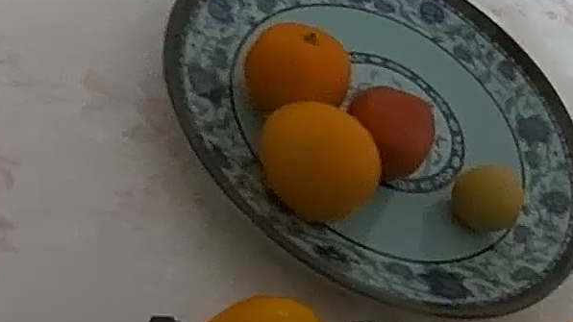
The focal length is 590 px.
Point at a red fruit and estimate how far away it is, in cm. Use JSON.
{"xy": [402, 124], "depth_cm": 18.1}
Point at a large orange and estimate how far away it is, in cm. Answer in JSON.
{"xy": [321, 163], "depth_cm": 16.2}
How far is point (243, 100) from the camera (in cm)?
20.0
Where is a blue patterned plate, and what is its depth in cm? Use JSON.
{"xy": [412, 33], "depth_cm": 25.5}
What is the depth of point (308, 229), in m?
0.175
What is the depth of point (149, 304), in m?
0.155
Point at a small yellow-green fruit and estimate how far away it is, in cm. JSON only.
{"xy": [486, 193], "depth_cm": 18.7}
